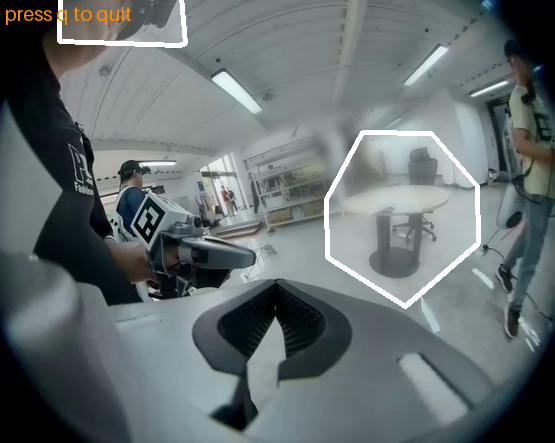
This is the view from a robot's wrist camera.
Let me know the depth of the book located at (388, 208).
2.2 ft
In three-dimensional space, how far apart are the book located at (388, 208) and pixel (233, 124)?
11.2 ft
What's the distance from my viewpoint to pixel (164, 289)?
0.5 ft
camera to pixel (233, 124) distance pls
8.7 ft
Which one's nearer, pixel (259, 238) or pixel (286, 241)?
pixel (286, 241)
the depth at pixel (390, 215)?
2.3 ft
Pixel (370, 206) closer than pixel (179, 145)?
yes
